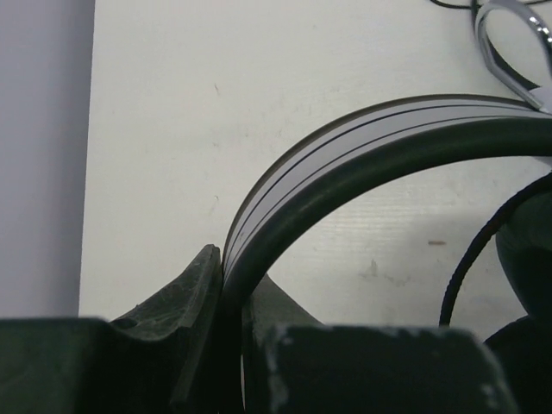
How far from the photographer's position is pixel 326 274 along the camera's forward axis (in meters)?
0.33

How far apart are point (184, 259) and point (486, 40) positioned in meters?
0.32

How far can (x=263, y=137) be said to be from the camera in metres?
0.36

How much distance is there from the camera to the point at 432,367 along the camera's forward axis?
3.2 cm

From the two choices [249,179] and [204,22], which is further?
[204,22]

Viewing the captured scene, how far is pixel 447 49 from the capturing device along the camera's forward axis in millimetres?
310

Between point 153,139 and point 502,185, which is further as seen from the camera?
point 153,139

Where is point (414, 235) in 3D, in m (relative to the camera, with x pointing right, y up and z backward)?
(0.108, -0.023, -0.303)

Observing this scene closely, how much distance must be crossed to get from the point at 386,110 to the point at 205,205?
0.30 m

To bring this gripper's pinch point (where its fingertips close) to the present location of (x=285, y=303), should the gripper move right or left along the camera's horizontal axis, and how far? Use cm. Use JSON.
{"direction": "right", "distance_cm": 2.0}

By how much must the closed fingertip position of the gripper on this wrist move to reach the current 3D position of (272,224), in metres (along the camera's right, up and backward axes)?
(0.017, 0.015, 0.065)

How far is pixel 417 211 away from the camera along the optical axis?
0.999 feet

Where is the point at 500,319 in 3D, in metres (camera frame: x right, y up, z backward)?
(0.158, -0.080, -0.275)

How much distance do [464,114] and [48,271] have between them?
47.9 centimetres

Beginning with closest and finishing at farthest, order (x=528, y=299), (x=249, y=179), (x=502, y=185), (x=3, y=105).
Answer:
(x=528, y=299)
(x=502, y=185)
(x=249, y=179)
(x=3, y=105)

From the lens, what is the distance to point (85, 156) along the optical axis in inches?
19.10

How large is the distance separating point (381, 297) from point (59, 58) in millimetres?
475

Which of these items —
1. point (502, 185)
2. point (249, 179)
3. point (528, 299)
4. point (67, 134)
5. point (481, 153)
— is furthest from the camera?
point (67, 134)

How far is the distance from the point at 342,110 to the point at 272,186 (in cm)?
25.6

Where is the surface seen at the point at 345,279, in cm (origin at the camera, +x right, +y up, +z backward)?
(5.8, -6.1, -31.9)

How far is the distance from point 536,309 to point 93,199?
444 millimetres

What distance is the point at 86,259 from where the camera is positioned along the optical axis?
1.433 ft

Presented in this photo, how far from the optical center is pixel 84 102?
480mm

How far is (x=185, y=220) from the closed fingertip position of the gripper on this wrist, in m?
0.25

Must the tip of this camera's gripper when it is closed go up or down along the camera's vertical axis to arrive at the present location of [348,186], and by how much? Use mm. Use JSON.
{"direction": "up", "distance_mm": 23}

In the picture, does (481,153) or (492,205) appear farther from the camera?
(492,205)

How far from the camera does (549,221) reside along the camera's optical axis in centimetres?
11.9
